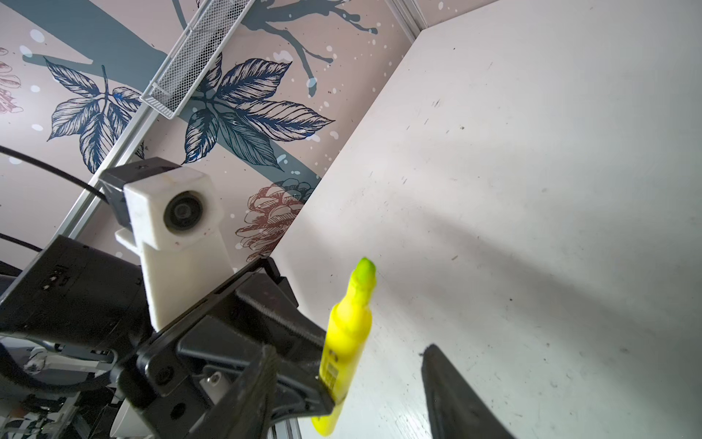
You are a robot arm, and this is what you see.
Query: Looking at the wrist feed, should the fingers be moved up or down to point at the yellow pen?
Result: Up
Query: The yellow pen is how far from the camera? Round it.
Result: Around 8 cm
